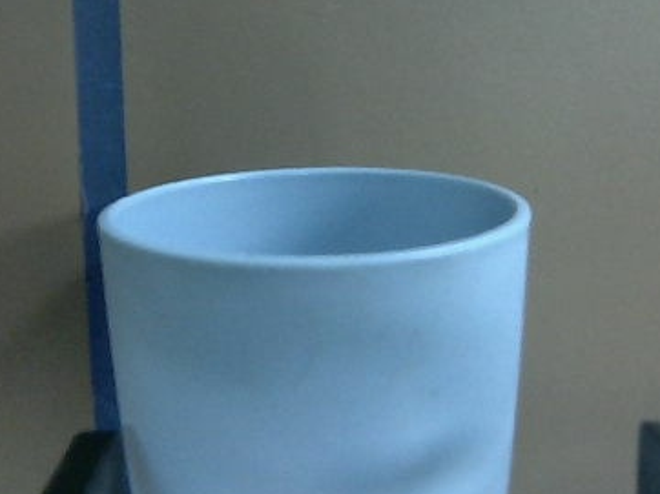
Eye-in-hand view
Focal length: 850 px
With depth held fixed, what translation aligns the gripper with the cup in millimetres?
11 millimetres left, 35 millimetres up
